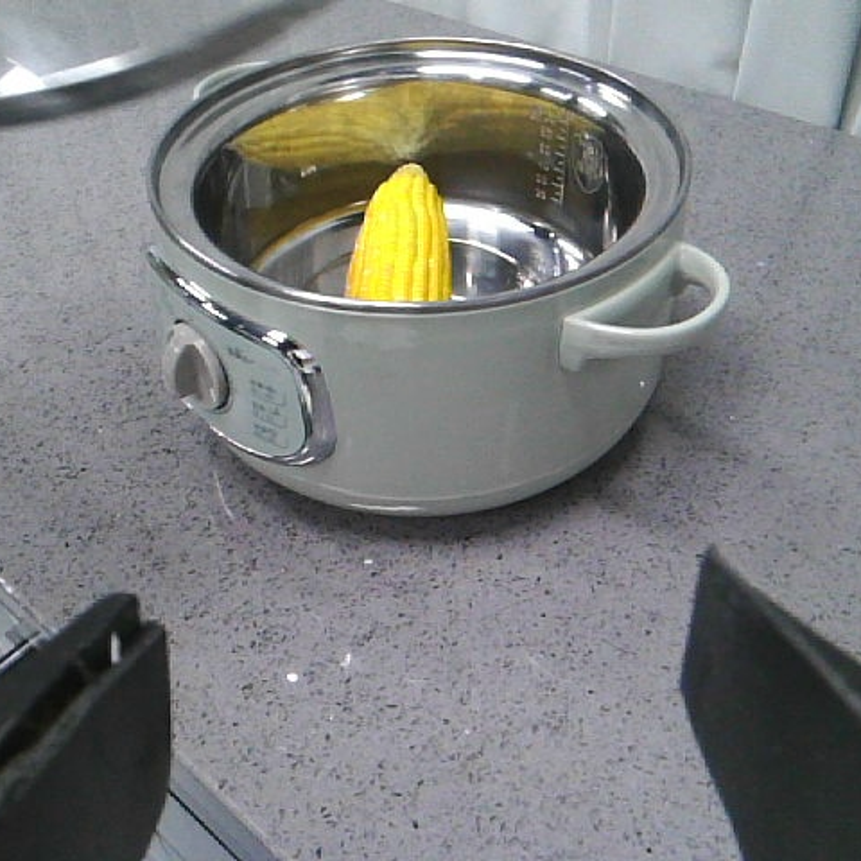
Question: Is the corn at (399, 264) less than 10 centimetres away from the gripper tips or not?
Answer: nope

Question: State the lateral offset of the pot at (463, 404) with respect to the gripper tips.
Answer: 1.9 centimetres right

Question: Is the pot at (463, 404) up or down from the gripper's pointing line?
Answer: down

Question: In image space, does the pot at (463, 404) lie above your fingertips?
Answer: yep

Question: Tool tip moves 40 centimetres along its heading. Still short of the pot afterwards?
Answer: nope

